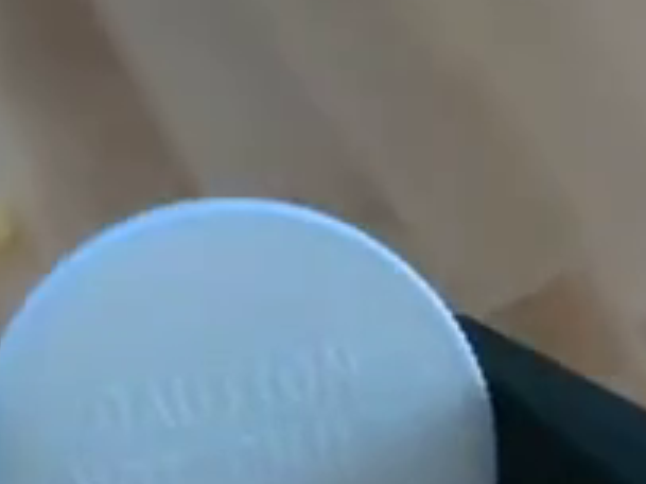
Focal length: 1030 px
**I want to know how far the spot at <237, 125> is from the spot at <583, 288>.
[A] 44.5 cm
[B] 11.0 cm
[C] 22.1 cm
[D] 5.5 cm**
[B] 11.0 cm

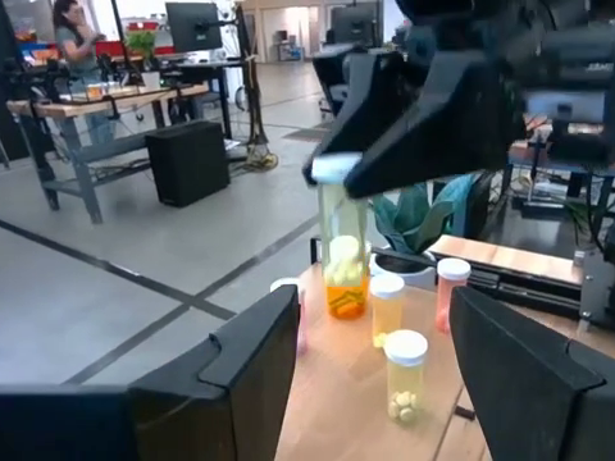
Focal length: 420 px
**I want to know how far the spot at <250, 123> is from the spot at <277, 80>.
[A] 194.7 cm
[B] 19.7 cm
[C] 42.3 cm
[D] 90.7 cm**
[A] 194.7 cm

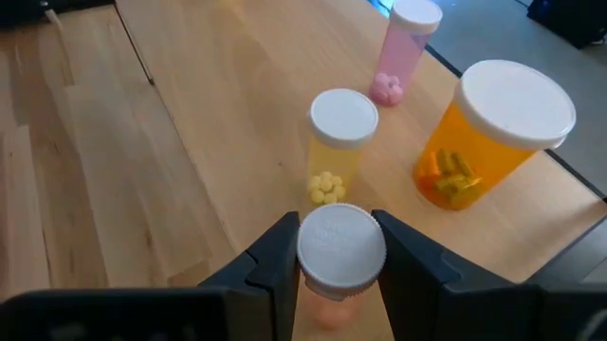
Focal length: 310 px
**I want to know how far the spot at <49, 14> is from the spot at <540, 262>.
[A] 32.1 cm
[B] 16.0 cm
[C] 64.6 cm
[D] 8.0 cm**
[C] 64.6 cm

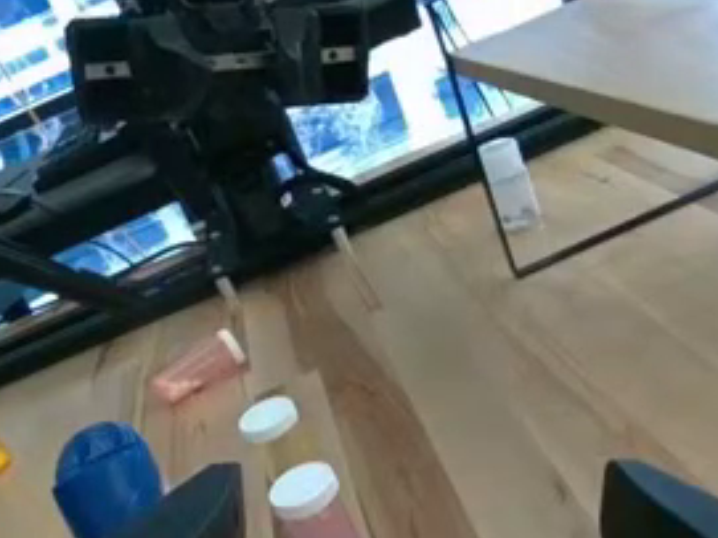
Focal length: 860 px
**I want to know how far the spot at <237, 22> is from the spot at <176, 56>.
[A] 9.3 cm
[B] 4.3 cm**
[B] 4.3 cm

